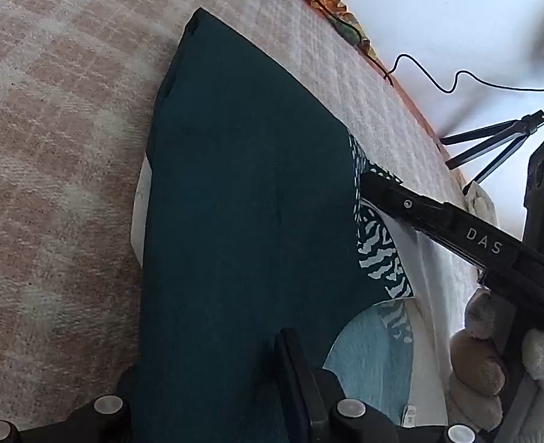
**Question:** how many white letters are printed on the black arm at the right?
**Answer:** three letters

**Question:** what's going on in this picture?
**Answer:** a dark green piece of cloth with a patterned edge lies on a brownish checked surface, with a black gripper arm reaching in from the right.

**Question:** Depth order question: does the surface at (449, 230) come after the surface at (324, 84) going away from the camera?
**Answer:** Nope

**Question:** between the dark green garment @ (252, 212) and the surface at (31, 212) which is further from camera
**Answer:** The dark green garment @ (252, 212)

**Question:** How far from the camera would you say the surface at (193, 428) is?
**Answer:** 3.6 in

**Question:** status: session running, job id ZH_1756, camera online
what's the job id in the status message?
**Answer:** the job id is ZH_1756.

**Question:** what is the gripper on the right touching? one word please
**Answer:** fabric

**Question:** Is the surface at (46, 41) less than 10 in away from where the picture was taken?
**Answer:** Yep

